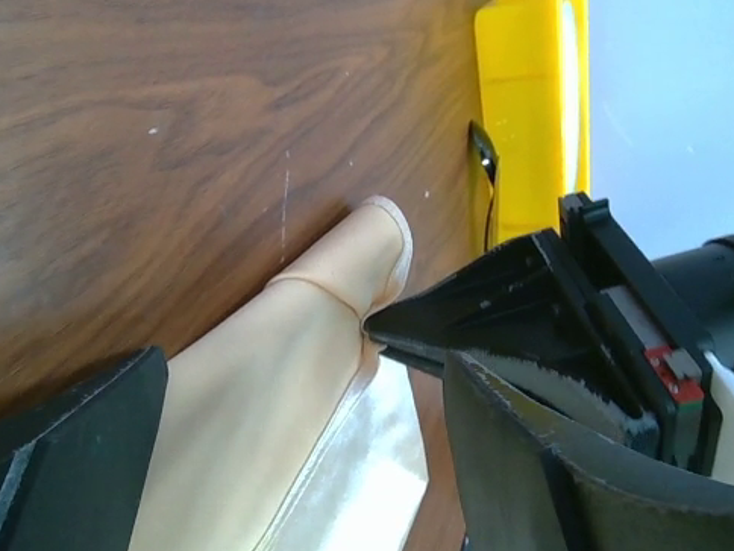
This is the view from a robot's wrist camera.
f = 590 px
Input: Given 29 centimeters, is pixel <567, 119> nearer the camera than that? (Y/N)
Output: N
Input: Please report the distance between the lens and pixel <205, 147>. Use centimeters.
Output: 16.8 centimeters
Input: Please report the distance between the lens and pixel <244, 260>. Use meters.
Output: 0.188 meters
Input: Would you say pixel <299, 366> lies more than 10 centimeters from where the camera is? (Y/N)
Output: Y
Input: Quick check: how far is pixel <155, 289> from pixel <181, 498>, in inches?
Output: 2.2 inches
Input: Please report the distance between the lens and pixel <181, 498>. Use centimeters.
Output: 15.5 centimeters
